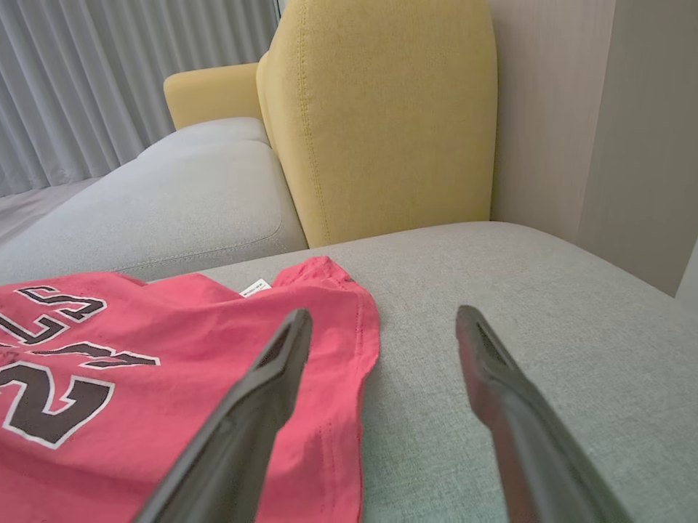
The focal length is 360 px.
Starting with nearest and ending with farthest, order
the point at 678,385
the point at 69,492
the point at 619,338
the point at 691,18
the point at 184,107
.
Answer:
1. the point at 69,492
2. the point at 678,385
3. the point at 619,338
4. the point at 691,18
5. the point at 184,107

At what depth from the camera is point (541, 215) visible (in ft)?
1.662

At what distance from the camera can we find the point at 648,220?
470 millimetres

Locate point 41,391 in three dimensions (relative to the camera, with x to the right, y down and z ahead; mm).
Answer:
(-171, 72, 202)

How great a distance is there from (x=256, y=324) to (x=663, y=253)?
23.99 inches

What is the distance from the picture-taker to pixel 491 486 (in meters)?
0.150

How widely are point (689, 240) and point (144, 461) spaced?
2.379 feet

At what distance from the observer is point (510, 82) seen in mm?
510

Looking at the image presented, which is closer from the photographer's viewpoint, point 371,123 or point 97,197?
point 371,123

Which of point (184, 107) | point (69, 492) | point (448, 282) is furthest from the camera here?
point (184, 107)

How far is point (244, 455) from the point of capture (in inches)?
2.61

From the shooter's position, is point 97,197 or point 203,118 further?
point 203,118

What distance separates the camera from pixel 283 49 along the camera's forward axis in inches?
19.40

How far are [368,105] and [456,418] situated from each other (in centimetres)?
41.1

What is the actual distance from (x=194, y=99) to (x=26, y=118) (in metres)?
1.697

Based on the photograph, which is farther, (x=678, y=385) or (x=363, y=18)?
(x=363, y=18)

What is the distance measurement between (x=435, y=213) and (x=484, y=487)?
453mm

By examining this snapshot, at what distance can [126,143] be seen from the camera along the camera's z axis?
335.8 cm

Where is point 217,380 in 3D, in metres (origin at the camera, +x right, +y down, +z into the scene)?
(-0.072, 0.066, 0.198)

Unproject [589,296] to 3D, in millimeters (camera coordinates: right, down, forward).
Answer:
(193, 27, 270)

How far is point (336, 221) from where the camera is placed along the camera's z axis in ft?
1.796

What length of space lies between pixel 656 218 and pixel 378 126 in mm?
412

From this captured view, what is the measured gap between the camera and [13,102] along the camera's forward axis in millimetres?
3074
